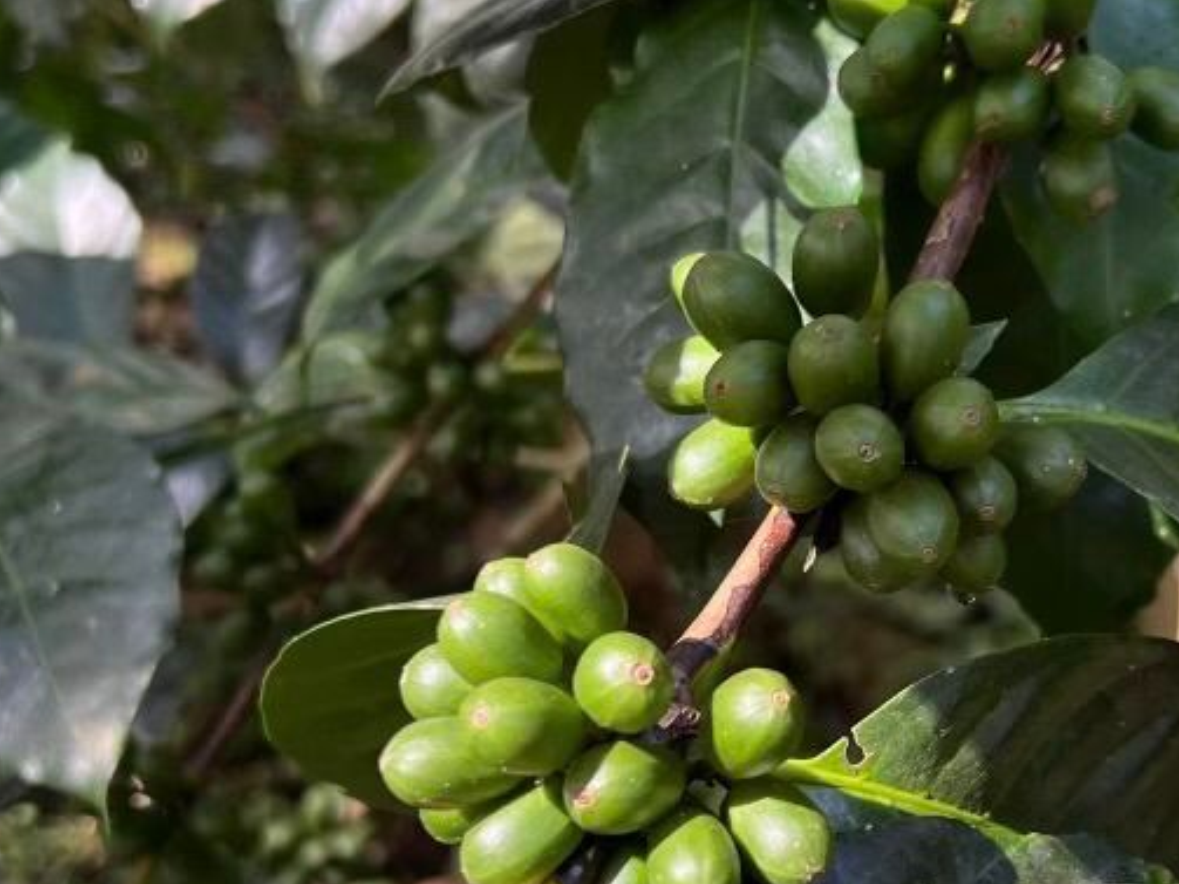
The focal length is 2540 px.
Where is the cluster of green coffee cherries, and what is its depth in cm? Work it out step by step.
Location: (852, 411)
Edges: (673, 280), (1011, 519)
Span in the image = sqrt((1011 - 673)^2 + (519 - 280)^2) = 414 px
Actual span: about 4.1 cm
Distance from the camera = focal length * actual span / span in the image = 2540 * 4.1 / 414 = 25.2 cm
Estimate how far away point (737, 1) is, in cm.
30.2
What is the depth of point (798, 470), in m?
0.248
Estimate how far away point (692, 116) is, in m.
0.296
